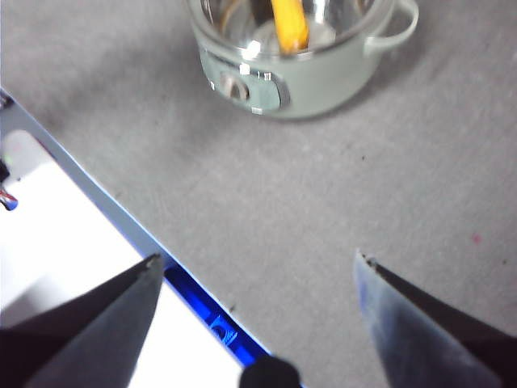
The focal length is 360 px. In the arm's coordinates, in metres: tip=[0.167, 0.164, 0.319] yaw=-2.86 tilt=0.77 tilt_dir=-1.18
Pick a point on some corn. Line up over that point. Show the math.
Corn: pixel (289, 23)
Where the gripper would land: (289, 318)
Error right in the image ~ 0.009 m
Error up in the image ~ 0.330 m
Image right, in the arm's axes = (cos(yaw), sin(yaw)) = (cos(-2.86), sin(-2.86)) = (-0.961, -0.278)
Image up, in the arm's axes = (-sin(yaw), cos(yaw)) = (0.278, -0.961)
Move = error right * image right + error up * image up = 0.009 * (-0.961, -0.278) + 0.330 * (0.278, -0.961) = (0.083, -0.320) m
Goal = tip + move = (0.167, 0.164) + (0.083, -0.320) = (0.250, -0.156) m
Length of the move = sqrt(0.083**2 + (-0.320)**2) = 0.331 m
Already lined up (within 0.02 m)? 0.331 >= 0.02, so no
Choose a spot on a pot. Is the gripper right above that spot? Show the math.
Pot: pixel (299, 76)
Where the gripper would land: (289, 318)
Error right in the image ~ 0.018 m
Error up in the image ~ 0.239 m
Image right, in the arm's axes = (cos(yaw), sin(yaw)) = (cos(-2.86), sin(-2.86)) = (-0.961, -0.278)
Image up, in the arm's axes = (-sin(yaw), cos(yaw)) = (0.278, -0.961)
Move = error right * image right + error up * image up = 0.018 * (-0.961, -0.278) + 0.239 * (0.278, -0.961) = (0.049, -0.235) m
Goal = tip + move = (0.167, 0.164) + (0.049, -0.235) = (0.216, -0.071) m
Length of the move = sqrt(0.049**2 + (-0.235)**2) = 0.240 m
Lined up (within 0.02 m)? 0.240 >= 0.02, so no
